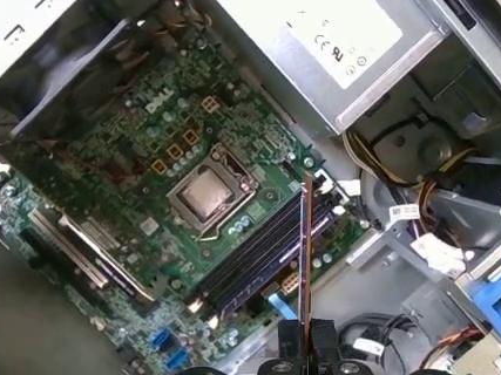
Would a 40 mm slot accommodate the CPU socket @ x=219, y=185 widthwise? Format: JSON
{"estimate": false}

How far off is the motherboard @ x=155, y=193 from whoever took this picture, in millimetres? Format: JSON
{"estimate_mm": 397}

